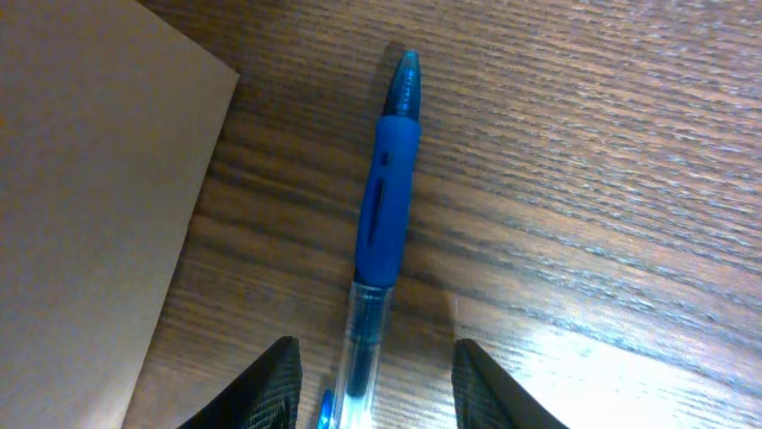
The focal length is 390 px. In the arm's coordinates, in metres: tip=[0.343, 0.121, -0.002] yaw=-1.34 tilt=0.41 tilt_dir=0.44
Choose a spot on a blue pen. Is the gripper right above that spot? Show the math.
Blue pen: pixel (345, 412)
Going straight down, the gripper lands at: (377, 350)
Gap right in the image ≈ -0.008 m
Gap up in the image ≈ -0.018 m
Image right, in the arm's axes = (cos(yaw), sin(yaw)) = (cos(-1.34), sin(-1.34)) = (0.229, -0.973)
Image up, in the arm's axes = (-sin(yaw), cos(yaw)) = (0.973, 0.229)
Move = gap right * image right + gap up * image up = -0.008 * (0.229, -0.973) + (-0.018) * (0.973, 0.229) = (-0.019, 0.004) m
New position = tip + move = (0.343, 0.121) + (-0.019, 0.004) = (0.324, 0.125) m
Distance to move = sqrt((-0.019)^2 + 0.004^2) = 0.019 m
Lined up (within 0.02 m)? 0.019 < 0.02, so yes
